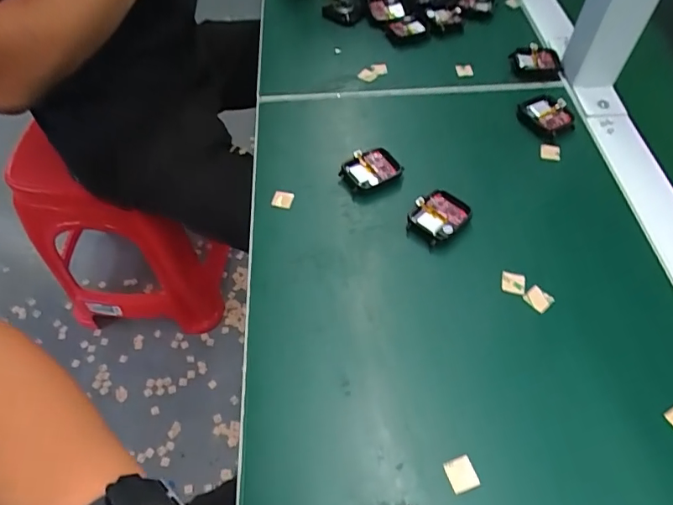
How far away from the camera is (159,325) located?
1099mm

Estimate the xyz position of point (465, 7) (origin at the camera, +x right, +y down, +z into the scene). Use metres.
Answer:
(0.144, -0.273, 0.539)

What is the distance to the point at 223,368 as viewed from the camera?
1.06 m

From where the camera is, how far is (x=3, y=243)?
4.775ft

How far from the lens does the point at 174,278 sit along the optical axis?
100.1cm

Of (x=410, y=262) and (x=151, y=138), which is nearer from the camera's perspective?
(x=410, y=262)

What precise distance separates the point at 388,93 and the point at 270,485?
35.5cm

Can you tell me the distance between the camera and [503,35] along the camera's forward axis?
1.818 ft

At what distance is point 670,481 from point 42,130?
0.81 meters

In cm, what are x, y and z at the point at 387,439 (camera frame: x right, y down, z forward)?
(2.9, 10.9, 28.1)

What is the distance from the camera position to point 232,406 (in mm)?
1010

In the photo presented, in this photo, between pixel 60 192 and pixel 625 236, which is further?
pixel 60 192

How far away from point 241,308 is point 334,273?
0.83 meters

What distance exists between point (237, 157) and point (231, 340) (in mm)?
521

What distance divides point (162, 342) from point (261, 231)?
32.53 inches

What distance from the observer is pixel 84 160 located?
2.343 feet

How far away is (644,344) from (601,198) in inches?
4.80

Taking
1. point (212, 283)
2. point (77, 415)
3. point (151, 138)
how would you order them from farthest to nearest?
point (212, 283)
point (151, 138)
point (77, 415)

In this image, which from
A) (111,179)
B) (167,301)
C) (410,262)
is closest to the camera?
(410,262)

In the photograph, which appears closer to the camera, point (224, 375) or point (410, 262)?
point (410, 262)

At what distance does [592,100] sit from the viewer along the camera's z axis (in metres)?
0.45

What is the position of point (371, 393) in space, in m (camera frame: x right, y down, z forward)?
(0.022, 0.087, 0.299)

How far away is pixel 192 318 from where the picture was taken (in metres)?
1.09
